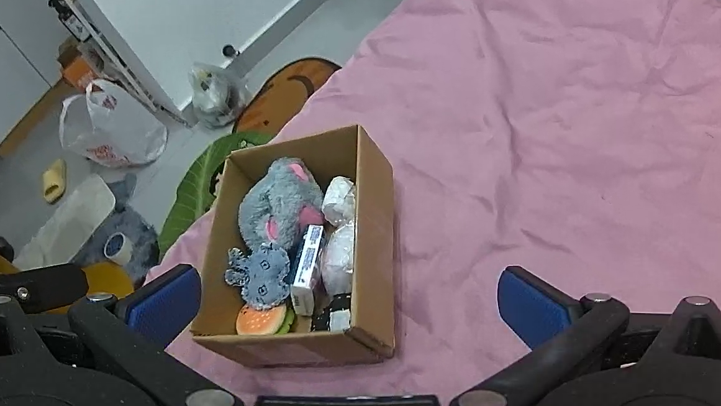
Which is safer from a crop that removes the bottom part of the photo, the large grey plush located at <277, 203> or the small grey plush located at <262, 268>? Return JSON.
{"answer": "the large grey plush"}
To move the white plastic bag located at <113, 125> farther from the middle of the picture, which way would it have to go, left or right? Return JSON.
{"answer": "left"}
